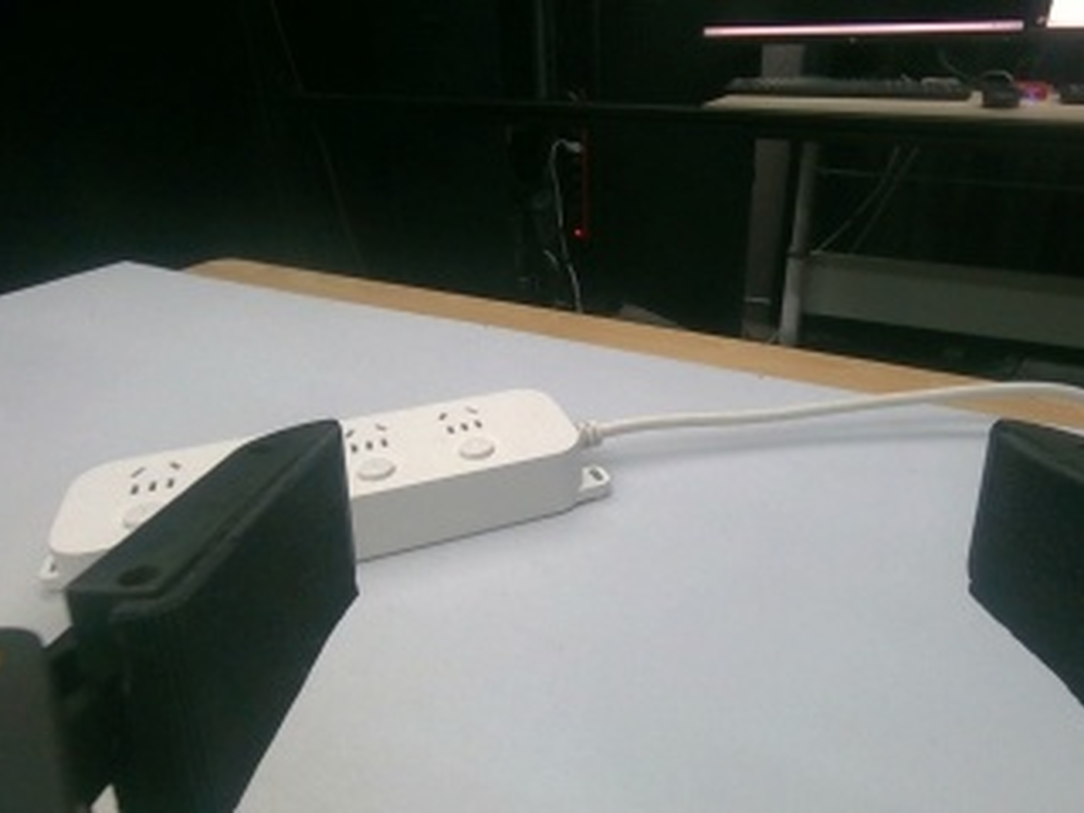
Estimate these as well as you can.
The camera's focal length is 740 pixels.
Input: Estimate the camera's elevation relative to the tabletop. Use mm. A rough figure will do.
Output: 186
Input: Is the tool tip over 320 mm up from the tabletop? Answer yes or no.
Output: no
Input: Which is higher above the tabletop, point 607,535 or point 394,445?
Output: point 394,445
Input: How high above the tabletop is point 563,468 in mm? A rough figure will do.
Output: 22
